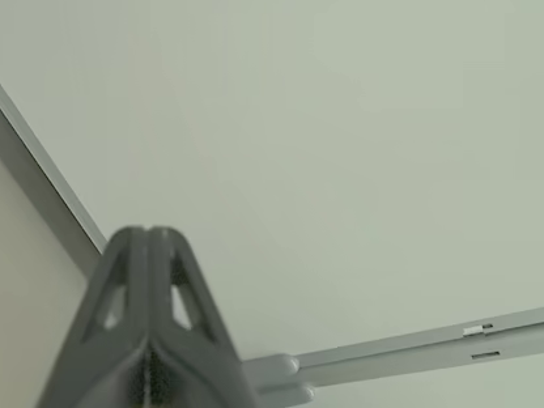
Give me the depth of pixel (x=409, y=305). 35.4 in
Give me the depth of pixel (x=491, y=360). 37.5 in
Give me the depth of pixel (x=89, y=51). 28.3 in
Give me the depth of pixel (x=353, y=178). 31.4 in
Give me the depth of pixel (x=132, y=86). 29.1 in
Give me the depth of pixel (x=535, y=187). 31.4 in
